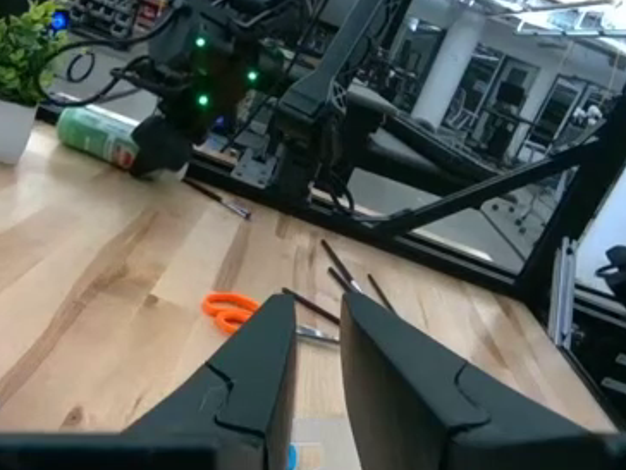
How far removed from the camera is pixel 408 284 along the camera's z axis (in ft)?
2.349

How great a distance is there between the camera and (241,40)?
565 millimetres

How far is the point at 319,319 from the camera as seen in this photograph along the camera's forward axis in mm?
532

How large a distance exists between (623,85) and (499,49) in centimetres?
390.5

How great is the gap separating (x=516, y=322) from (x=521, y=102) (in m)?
4.046

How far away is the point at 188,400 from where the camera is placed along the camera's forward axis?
6.4 centimetres

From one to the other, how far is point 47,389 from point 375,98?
1.038 meters

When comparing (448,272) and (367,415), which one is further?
(448,272)

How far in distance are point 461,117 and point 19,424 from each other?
447.4 centimetres

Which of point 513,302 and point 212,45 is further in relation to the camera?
point 513,302

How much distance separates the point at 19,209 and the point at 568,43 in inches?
182.89

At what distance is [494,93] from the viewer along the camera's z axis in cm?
438.8

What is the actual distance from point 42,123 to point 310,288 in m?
0.445

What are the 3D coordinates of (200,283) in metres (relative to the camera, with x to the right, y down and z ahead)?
(-0.103, 0.043, 0.502)

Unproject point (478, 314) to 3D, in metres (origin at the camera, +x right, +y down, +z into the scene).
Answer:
(0.206, 0.099, 0.721)

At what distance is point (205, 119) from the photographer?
62.7 centimetres

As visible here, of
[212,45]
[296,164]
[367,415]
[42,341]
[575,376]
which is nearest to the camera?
[367,415]

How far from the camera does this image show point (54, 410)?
0.990 ft

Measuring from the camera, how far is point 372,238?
79.8 centimetres

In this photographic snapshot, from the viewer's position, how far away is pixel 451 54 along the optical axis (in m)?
4.346

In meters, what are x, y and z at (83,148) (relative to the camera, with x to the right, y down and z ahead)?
(-0.292, -0.109, 0.682)

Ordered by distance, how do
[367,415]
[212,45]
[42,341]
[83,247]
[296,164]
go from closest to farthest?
[367,415]
[42,341]
[83,247]
[212,45]
[296,164]

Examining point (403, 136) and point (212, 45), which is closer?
point (212, 45)
